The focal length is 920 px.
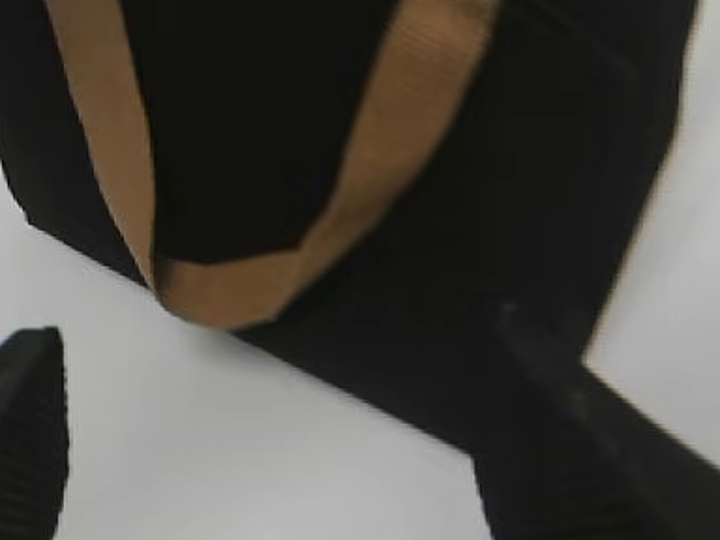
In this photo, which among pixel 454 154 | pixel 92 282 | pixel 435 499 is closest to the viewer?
pixel 454 154

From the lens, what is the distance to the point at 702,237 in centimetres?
38.7

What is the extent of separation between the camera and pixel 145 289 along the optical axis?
0.387 metres

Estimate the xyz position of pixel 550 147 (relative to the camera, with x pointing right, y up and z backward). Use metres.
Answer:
(0.050, 0.033, -0.247)

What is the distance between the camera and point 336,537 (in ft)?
1.106

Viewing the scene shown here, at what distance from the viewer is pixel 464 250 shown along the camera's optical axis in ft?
0.915

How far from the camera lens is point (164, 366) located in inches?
14.55

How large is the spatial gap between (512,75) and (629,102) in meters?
0.031

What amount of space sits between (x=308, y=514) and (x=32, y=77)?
0.607 feet

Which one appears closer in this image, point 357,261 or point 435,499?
point 357,261

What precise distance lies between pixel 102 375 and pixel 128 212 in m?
0.081

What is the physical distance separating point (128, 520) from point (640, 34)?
0.242 meters

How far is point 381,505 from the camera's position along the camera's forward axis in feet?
1.120

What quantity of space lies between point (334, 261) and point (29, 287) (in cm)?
15.8

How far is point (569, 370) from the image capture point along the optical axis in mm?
107

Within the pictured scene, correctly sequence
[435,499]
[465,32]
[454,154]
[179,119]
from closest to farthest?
[465,32], [454,154], [179,119], [435,499]

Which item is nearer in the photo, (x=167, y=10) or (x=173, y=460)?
(x=167, y=10)

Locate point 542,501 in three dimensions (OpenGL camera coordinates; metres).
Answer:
(0.019, -0.024, -0.101)

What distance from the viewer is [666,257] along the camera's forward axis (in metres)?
0.383

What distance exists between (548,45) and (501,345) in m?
0.135

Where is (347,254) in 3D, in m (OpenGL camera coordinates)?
(-0.004, 0.005, -0.303)

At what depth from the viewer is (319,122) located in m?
0.270
